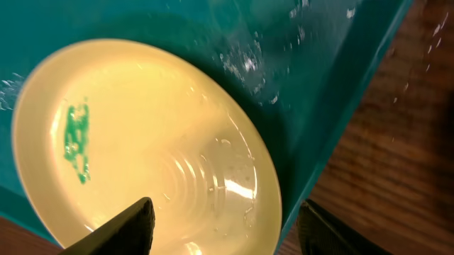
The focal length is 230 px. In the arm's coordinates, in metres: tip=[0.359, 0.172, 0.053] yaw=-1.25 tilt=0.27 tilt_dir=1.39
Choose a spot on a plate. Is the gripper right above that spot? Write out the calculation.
Plate: at (142, 127)
Spot straight below the gripper: (244, 160)
Offset right in the picture ≈ -0.071 m
Offset up in the picture ≈ 0.014 m
Picture right, in the arm's axes = (cos(yaw), sin(yaw)) = (cos(-1.25), sin(-1.25)) = (0.315, -0.949)
Picture up, in the arm's axes = (-sin(yaw), cos(yaw)) = (0.949, 0.315)
Move = offset right × picture right + offset up × picture up = -0.071 × (0.315, -0.949) + 0.014 × (0.949, 0.315) = (-0.009, 0.072) m
New position = tip + move = (0.359, 0.172) + (-0.009, 0.072) = (0.350, 0.244) m
Length of the move = √((-0.009)² + 0.072²) = 0.073 m
Lined up (within 0.02 m)? 0.073 ≥ 0.02, so no
